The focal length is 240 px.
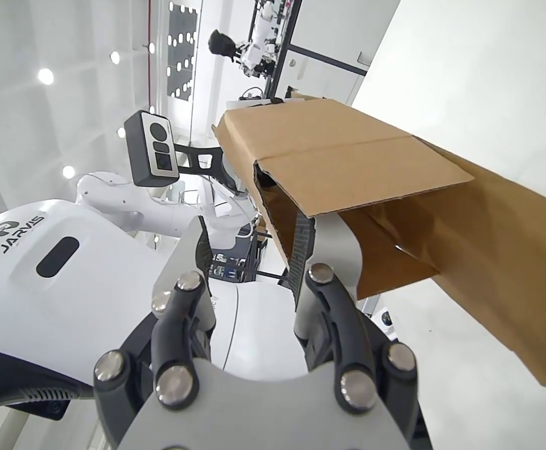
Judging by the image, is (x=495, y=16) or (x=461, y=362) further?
(x=495, y=16)

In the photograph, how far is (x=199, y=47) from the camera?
6248mm

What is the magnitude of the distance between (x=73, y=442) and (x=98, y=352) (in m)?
5.24

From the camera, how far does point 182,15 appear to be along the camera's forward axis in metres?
6.08

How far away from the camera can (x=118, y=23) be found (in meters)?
5.09

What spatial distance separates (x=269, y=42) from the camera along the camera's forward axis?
1836mm

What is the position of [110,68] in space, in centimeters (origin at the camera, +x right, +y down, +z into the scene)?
(-362.1, -346.9, 519.3)

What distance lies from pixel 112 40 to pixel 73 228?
6.96 m

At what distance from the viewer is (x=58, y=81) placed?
397.8 cm

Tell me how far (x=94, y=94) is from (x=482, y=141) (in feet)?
21.79

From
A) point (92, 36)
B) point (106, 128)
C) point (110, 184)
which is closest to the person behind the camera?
point (110, 184)

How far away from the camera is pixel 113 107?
5529 millimetres

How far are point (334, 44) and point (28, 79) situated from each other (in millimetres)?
5005

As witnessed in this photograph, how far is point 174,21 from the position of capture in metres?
6.10

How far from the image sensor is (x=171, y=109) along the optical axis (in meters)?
6.69

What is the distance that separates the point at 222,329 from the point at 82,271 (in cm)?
20.9

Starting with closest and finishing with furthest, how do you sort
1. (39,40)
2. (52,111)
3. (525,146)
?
(525,146)
(39,40)
(52,111)

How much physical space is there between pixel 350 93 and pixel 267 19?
4.546ft

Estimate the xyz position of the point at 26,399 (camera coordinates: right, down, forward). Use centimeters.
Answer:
(-30.8, 21.8, 27.7)

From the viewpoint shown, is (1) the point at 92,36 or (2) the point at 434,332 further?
(1) the point at 92,36

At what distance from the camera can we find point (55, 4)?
3.51 meters

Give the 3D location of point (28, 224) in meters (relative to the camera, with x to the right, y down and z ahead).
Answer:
(-0.327, -0.001, 0.311)

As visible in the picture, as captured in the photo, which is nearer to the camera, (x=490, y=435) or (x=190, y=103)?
(x=490, y=435)
